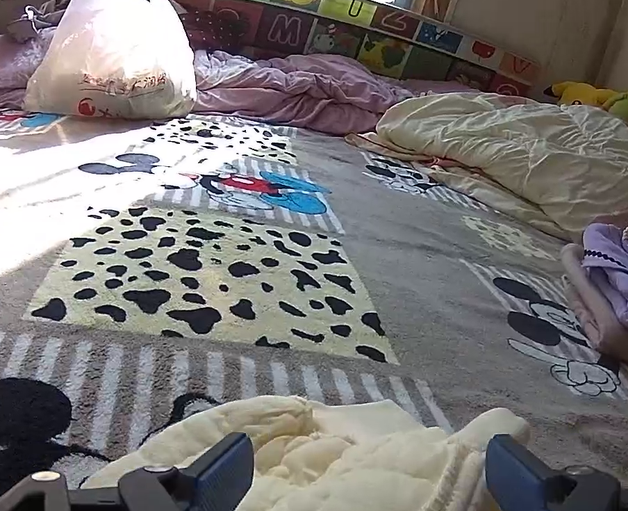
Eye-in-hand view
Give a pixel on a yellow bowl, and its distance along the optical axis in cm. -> Not in frame
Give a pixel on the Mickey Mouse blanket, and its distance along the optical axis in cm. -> column 202, row 267, 47.5cm
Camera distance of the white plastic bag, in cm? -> 98.8cm
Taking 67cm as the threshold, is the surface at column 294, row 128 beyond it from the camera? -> Yes
